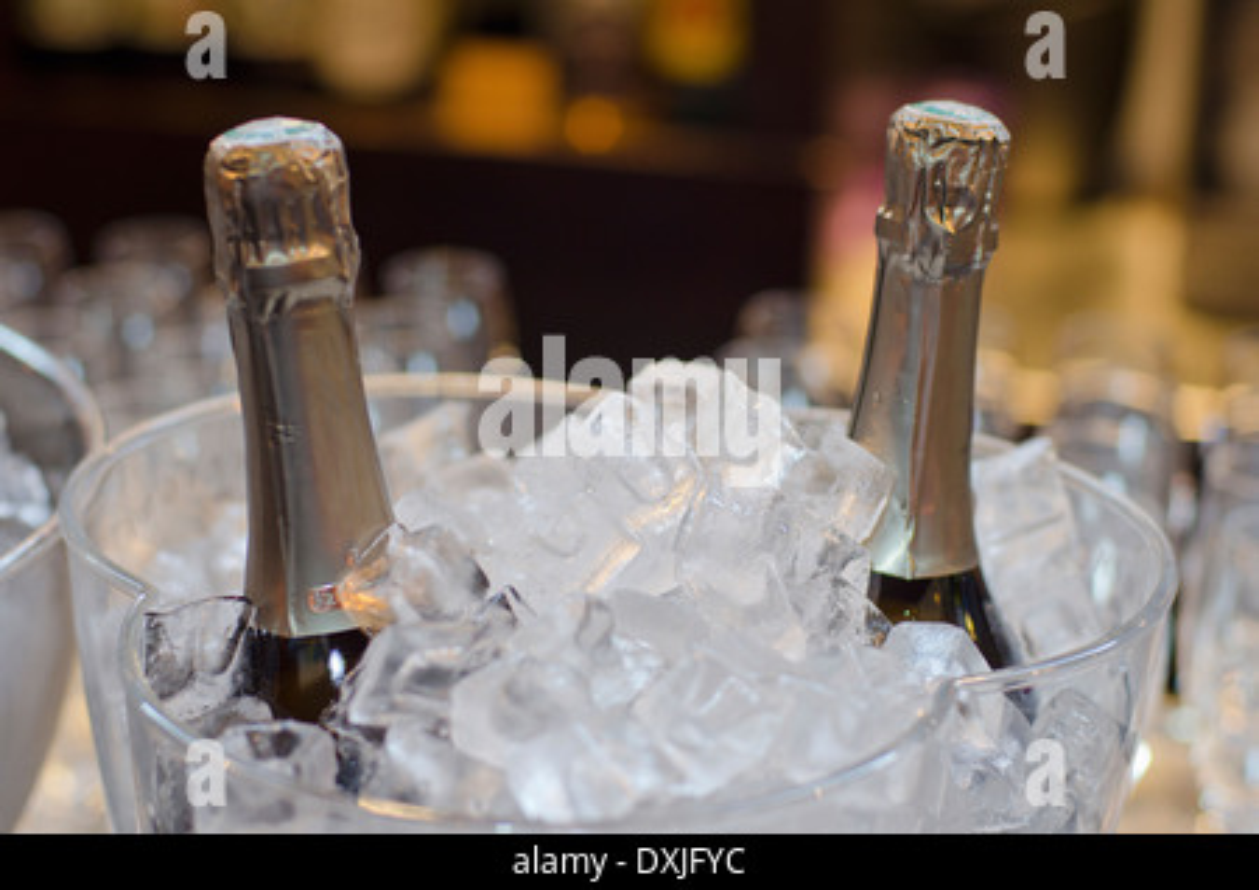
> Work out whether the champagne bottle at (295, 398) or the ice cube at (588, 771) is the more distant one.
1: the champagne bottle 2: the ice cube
1
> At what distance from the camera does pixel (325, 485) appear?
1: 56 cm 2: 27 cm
1
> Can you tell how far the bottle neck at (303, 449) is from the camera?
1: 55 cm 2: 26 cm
1
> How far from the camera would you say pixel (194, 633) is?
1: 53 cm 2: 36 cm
1
